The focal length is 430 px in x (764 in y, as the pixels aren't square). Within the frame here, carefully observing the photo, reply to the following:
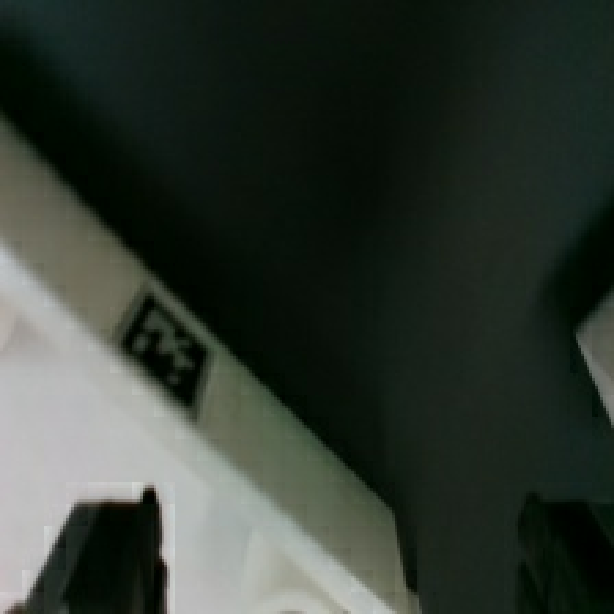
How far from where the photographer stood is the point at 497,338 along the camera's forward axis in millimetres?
140

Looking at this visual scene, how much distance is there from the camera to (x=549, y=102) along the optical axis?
12.6 cm

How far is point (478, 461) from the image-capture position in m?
0.15

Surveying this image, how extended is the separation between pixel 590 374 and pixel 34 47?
0.583ft

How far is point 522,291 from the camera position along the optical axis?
137 millimetres

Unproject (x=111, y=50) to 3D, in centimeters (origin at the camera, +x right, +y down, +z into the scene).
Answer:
(-5.5, -3.9, 11.8)

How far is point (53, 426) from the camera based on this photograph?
0.14 meters

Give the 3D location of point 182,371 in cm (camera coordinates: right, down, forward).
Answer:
(-3.3, 1.0, 11.0)

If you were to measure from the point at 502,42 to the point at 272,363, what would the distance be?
0.09 metres

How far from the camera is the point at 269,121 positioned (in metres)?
0.12

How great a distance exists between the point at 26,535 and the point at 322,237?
0.380 ft

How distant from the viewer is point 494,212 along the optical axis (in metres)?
0.13

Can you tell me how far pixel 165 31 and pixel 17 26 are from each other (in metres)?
0.04

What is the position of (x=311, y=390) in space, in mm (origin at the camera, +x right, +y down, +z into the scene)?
(0, 16, 141)

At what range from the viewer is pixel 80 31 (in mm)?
117

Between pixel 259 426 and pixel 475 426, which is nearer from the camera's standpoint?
pixel 259 426

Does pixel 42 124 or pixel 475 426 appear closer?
pixel 42 124

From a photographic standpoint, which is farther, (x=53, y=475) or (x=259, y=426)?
(x=53, y=475)

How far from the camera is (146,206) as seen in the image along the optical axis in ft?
0.42

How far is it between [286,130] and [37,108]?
6.9 centimetres

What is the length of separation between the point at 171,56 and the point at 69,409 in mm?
71
